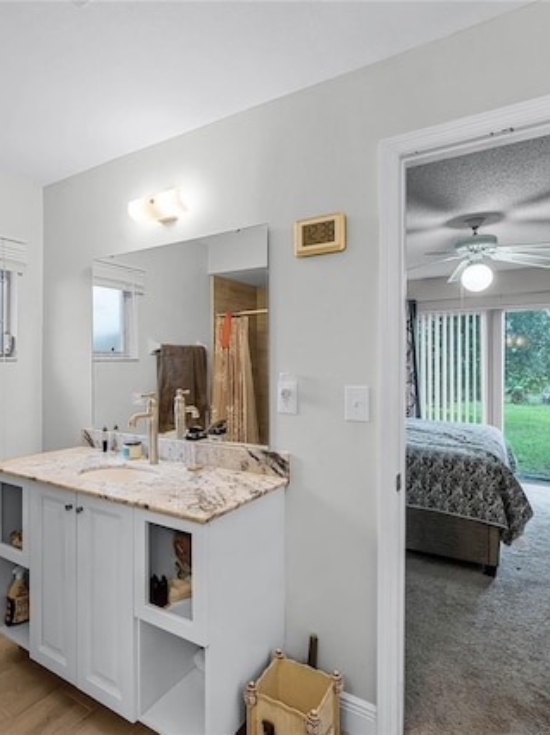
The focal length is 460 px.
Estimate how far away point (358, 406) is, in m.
1.681
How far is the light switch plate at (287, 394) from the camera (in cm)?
184.4
